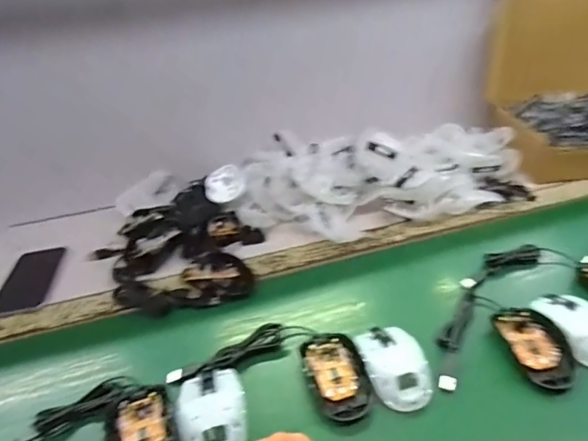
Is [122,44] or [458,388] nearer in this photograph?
[458,388]

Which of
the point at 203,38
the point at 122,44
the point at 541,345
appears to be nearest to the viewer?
the point at 541,345

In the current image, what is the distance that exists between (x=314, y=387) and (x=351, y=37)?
798mm

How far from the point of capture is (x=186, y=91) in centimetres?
76.7

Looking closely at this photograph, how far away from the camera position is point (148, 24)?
631 millimetres

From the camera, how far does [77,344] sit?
0.521 m

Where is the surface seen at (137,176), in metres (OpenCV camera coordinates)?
(-0.272, -0.076, 0.777)

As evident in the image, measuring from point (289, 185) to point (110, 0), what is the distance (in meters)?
0.331

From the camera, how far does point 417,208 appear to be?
26.44 inches

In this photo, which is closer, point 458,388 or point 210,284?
point 458,388

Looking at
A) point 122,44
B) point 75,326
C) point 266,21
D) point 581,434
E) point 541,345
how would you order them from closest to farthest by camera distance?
point 581,434
point 541,345
point 75,326
point 122,44
point 266,21

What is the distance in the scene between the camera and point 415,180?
64.7 centimetres

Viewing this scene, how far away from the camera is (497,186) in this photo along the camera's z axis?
746 millimetres

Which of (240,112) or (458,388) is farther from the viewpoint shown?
(240,112)

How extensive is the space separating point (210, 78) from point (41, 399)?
0.566 metres

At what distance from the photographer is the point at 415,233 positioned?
2.130ft

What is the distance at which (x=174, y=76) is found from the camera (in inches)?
28.52

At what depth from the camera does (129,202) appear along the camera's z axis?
30.39 inches

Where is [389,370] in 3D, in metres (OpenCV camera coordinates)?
(0.096, 0.150, 0.424)

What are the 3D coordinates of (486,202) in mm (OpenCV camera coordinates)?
(308, -28, 688)

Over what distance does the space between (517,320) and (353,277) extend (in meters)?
0.200

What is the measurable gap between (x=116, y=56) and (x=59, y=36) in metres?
0.120

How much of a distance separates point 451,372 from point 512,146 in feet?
1.622
